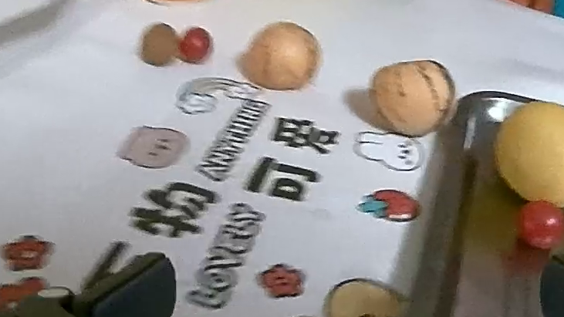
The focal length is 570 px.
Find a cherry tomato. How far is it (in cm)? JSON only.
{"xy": [543, 224], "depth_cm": 26.4}
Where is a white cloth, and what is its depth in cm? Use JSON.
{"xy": [25, 157], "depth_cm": 25.5}
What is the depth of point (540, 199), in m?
0.29
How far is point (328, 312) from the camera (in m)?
0.22
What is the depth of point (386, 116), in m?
0.34
